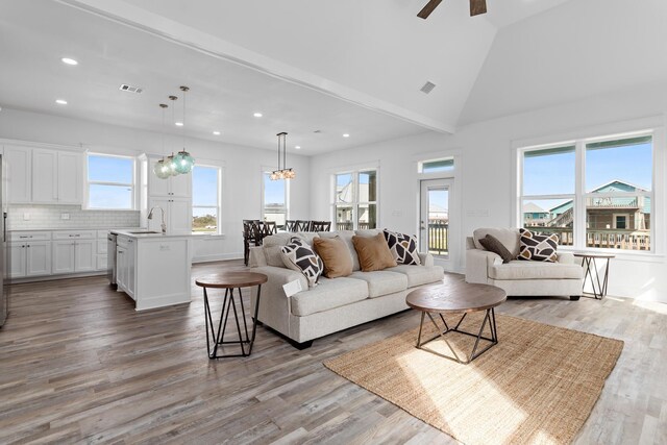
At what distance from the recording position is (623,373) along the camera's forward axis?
2.47 m

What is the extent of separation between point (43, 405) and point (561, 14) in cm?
630

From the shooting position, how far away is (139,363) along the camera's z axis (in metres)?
2.65

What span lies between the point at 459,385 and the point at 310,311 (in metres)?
1.25

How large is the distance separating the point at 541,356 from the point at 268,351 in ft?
7.22

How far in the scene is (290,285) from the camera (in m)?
2.88

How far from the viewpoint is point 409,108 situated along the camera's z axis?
18.9 feet

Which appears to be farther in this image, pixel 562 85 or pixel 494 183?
pixel 494 183

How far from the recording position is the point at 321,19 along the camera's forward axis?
368cm

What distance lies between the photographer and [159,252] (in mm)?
4254

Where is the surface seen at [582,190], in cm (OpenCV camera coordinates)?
(383, -50, 530)

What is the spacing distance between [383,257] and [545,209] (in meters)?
3.50

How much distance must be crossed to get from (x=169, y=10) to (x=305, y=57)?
60.3 inches

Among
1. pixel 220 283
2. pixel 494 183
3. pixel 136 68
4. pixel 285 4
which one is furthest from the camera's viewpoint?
pixel 494 183

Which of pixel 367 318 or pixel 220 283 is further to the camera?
pixel 367 318

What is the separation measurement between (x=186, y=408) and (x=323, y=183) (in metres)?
8.03

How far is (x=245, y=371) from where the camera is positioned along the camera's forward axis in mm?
2508

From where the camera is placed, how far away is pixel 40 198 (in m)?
5.79

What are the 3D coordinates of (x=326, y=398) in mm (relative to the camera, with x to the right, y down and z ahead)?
(-42, 1099, 2146)

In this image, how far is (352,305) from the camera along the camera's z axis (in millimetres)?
3270

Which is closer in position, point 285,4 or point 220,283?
point 220,283

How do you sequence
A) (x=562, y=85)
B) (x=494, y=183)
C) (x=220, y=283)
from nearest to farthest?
1. (x=220, y=283)
2. (x=562, y=85)
3. (x=494, y=183)

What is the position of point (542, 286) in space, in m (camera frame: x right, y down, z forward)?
(2.76, 0.84, 4.55)
